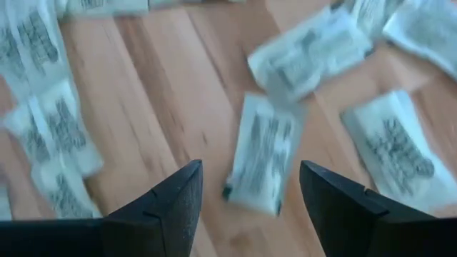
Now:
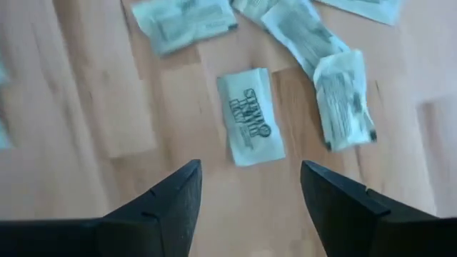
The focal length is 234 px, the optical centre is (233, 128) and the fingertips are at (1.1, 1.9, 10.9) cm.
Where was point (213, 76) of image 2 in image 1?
[335, 113]
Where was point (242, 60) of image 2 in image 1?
[369, 86]
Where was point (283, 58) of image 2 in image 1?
[418, 71]
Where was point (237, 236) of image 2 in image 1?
out of view
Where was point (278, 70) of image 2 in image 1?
[417, 86]
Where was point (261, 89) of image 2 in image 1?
[404, 115]
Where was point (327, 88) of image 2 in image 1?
out of view
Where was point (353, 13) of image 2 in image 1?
out of view
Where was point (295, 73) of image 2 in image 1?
[439, 85]
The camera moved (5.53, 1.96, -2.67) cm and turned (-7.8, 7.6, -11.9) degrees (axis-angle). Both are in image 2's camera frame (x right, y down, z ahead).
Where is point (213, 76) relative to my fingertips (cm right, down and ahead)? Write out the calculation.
Match in image 1: (335, 113)
Lens distortion: small
Corrected for the turn = (335, 113) rotated by (7.8, -7.6, 11.9) degrees = (305, 100)
Disparity in x = 305 - 213 = 92 px
Pixels from centre = 305 - 233 = 72 px
Depth = (focal length × move right - pixels from centre × move ahead) / disparity = (234 × 5.53 - 72 × (-2.67)) / 92 = (1294.02 - (-192.24)) / 92 = 1486.26 / 92 = 16.2 cm
Right of the camera = (x - centre x) × depth / focal length = (213 - 233) × 16.2 / 234 = -1.4 cm
Down from the camera = (y - centre y) × depth / focal length = (76 - 128) × 16.2 / 234 = -3.6 cm
From the fingertips = (right, down, depth) - fingertips = (-1.4, -3.6, 16.2) - (1.1, 1.9, 10.9) = (-2.5, -5.5, 5.3) cm
Between the fingers? no
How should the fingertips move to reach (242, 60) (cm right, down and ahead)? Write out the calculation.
Match in image 1: (369, 86)
Lens distortion: small
Corrected for the turn = (369, 86) rotated by (7.8, -7.6, 11.9) degrees = (342, 81)
Disparity in x = 342 - 242 = 100 px
Pixels from centre = 342 - 233 = 109 px
Depth = (focal length × move right - pixels from centre × move ahead) / disparity = (234 × 5.53 - 109 × (-2.67)) / 100 = (1294.02 - (-291.03)) / 100 = 1585.05 / 100 = 15.9 cm
Right of the camera = (x - centre x) × depth / focal length = (242 - 233) × 15.9 / 234 = 0.6 cm
Down from the camera = (y - centre y) × depth / focal length = (60 - 128) × 15.9 / 234 = -4.6 cm
From the fingertips = (right, down, depth) - fingertips = (0.6, -4.6, 15.9) - (1.1, 1.9, 10.9) = (-0.5, -6.5, 5.0) cm
Between the fingers? no
